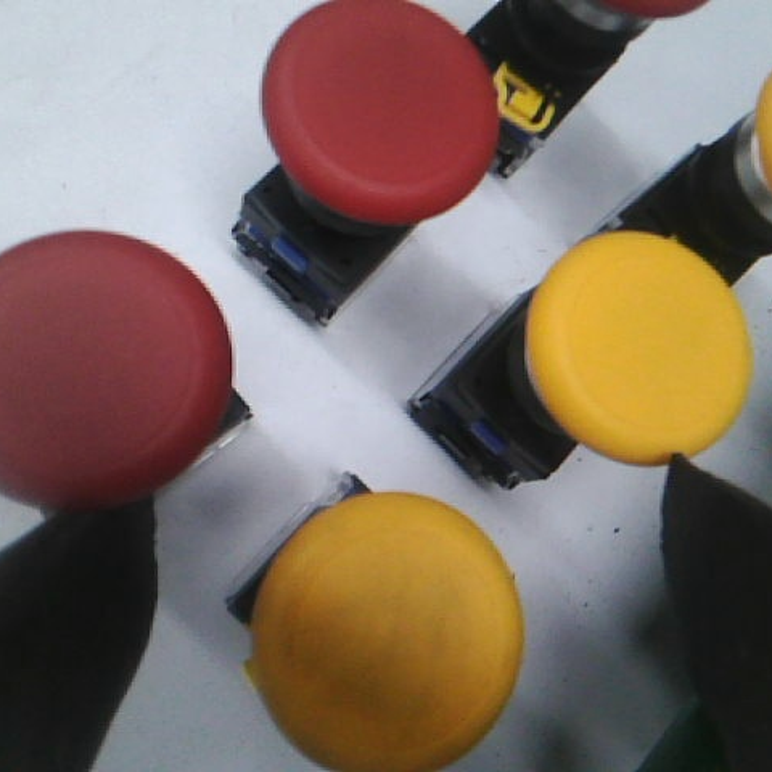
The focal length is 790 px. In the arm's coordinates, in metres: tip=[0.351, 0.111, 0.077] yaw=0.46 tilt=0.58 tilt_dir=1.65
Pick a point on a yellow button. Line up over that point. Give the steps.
Yellow button: at (383, 628)
Where the gripper would land: (405, 578)
Error right in the picture ≈ -0.004 m
Error up in the picture ≈ -0.006 m
Picture right, in the arm's axes = (cos(yaw), sin(yaw)) = (cos(0.46), sin(0.46)) = (0.896, 0.444)
Picture up, in the arm's axes = (-sin(yaw), cos(yaw)) = (-0.444, 0.896)
Move = error right × picture right + error up × picture up = -0.004 × (0.896, 0.444) + (-0.006) × (-0.444, 0.896) = (-0.001, -0.007) m
New position = tip + move = (0.351, 0.111) + (-0.001, -0.007) = (0.350, 0.104) m
Length of the move = √((-0.001)² + (-0.007)²) = 0.007 m
Lined up to begin with (within 0.02 m)? 0.007 < 0.02, so yes
